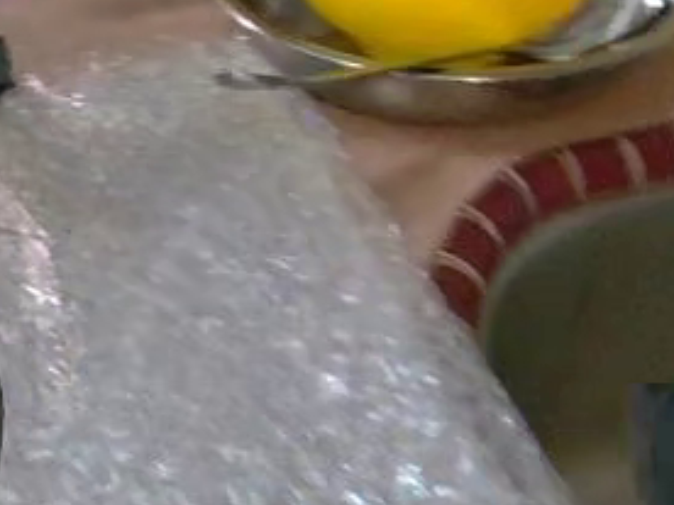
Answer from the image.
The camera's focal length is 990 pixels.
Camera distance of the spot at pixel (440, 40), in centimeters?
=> approx. 31.0cm
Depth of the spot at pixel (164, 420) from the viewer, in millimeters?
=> approx. 206mm
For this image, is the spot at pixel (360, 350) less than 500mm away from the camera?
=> yes
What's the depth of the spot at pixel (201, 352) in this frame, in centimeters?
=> approx. 22.1cm
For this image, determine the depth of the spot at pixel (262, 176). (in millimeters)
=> approx. 273mm
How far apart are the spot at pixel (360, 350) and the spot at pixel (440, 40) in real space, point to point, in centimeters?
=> approx. 12.7cm
